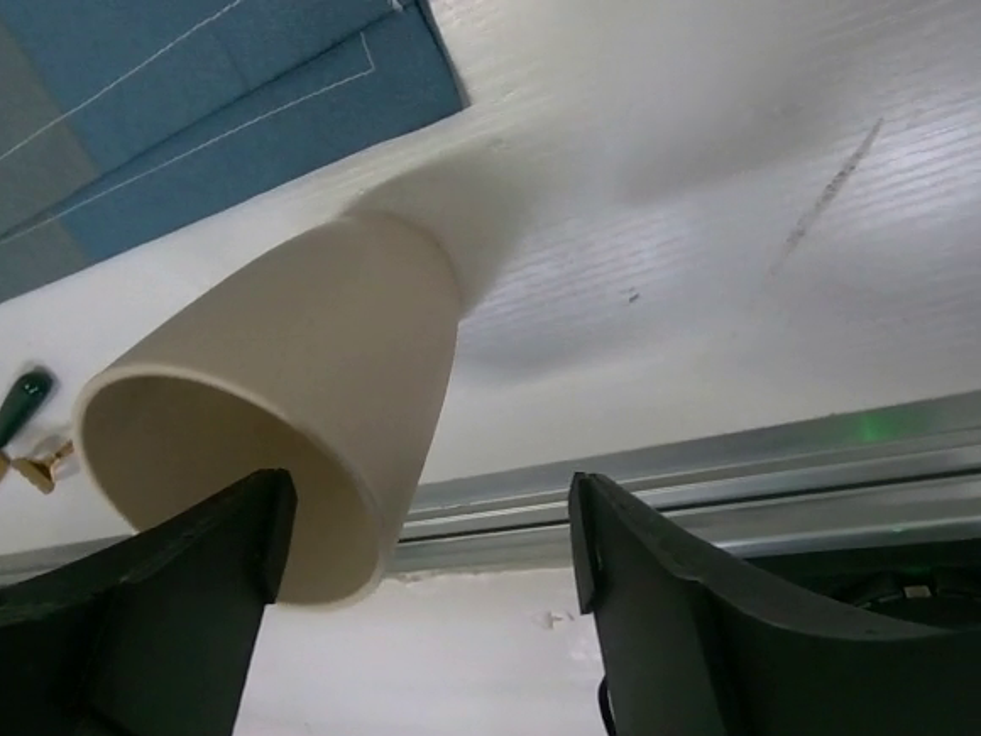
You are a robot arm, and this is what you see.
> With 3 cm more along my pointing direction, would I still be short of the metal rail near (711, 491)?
yes
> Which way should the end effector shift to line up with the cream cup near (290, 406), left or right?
left
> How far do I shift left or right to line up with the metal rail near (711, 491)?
right by 101 mm
